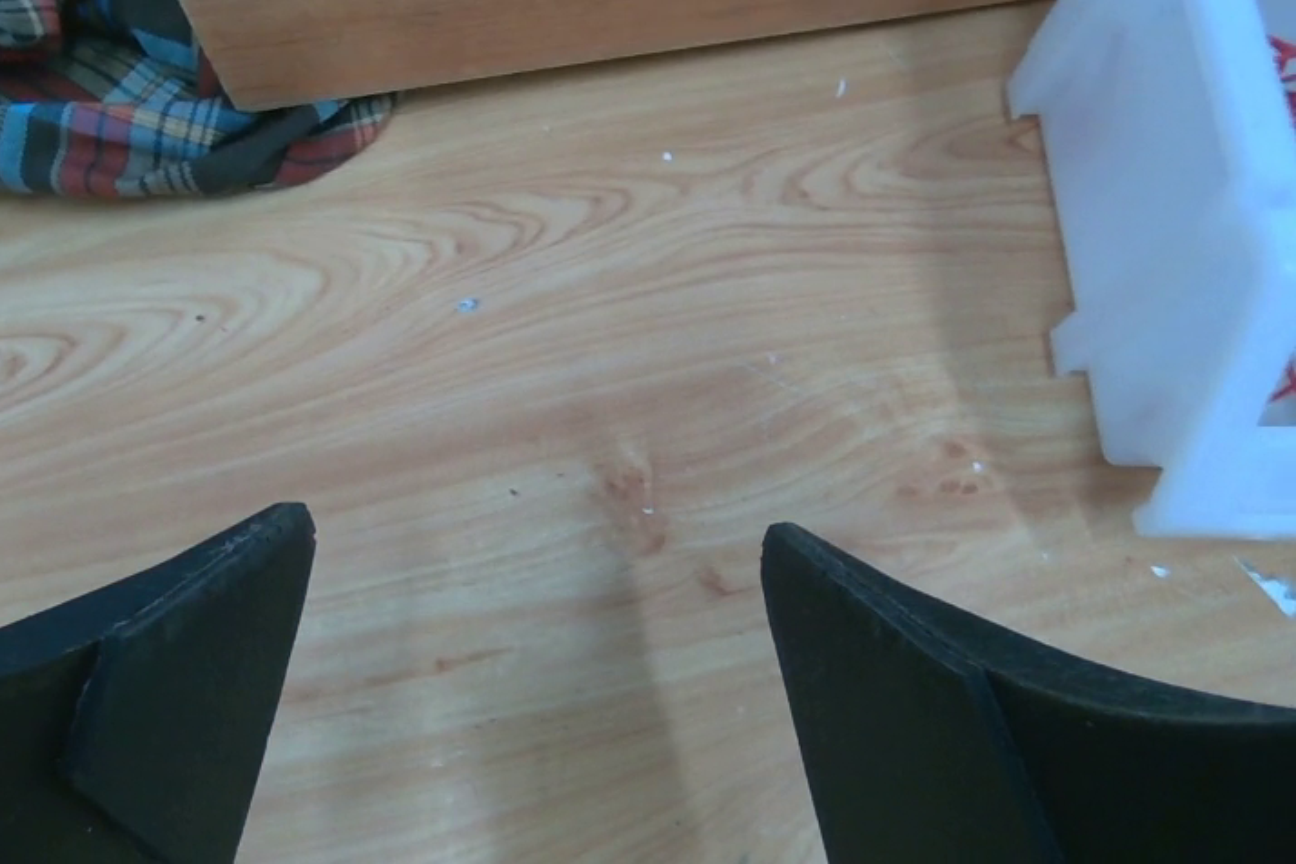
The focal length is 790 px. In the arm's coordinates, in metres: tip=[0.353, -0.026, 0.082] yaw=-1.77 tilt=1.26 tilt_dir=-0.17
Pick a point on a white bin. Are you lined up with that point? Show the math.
White bin: pixel (1149, 75)
Going straight down, the gripper lands at: (563, 599)
Gap right in the picture ≈ 0.149 m
Gap up in the picture ≈ 0.119 m
Picture right, in the arm's axes = (cos(yaw), sin(yaw)) = (cos(-1.77), sin(-1.77)) = (-0.198, -0.980)
Picture up, in the arm's axes = (-sin(yaw), cos(yaw)) = (0.980, -0.198)
Move = gap right × picture right + gap up × picture up = 0.149 × (-0.198, -0.980) + 0.119 × (0.980, -0.198) = (0.087, -0.170) m
Target = tip + move = (0.353, -0.026) + (0.087, -0.170) = (0.440, -0.196) m
Distance to move = √(0.087² + (-0.170)²) = 0.191 m
Lined up (within 0.02 m)? 0.191 ≥ 0.02, so no
